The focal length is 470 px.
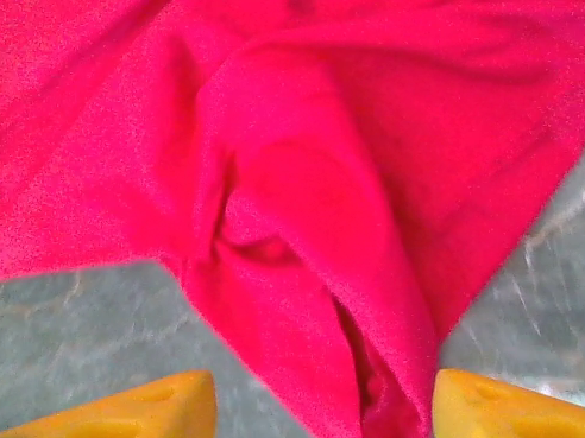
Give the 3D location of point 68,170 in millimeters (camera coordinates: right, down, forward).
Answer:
(-139, -30, 298)

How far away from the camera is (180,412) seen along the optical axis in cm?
7.4

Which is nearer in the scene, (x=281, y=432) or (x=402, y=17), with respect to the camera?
(x=402, y=17)

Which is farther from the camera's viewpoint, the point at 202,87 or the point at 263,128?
the point at 202,87

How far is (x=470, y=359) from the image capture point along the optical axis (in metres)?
0.210

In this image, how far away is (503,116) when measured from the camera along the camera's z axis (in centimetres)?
19.3

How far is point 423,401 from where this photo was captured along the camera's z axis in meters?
0.203

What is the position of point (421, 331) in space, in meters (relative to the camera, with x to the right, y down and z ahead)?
(0.056, 0.049, 0.200)

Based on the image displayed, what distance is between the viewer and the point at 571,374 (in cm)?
19.2

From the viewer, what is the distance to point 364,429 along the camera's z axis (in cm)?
21.8

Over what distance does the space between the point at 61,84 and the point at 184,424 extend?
0.276 m

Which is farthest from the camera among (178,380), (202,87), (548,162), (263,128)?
(202,87)

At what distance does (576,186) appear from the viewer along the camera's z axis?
0.608 ft

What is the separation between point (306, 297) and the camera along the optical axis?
0.228m

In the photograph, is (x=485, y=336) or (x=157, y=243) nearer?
(x=485, y=336)

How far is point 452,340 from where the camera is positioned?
0.697 feet

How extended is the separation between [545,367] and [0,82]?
1.195ft

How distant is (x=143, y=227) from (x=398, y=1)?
0.185 meters

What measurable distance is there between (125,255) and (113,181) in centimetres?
4.6

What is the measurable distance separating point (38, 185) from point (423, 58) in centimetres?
25.4

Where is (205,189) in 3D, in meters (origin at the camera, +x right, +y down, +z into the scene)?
(-0.047, -0.016, 0.254)

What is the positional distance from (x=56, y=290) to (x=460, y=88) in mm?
283

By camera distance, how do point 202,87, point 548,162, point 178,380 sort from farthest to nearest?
point 202,87, point 548,162, point 178,380
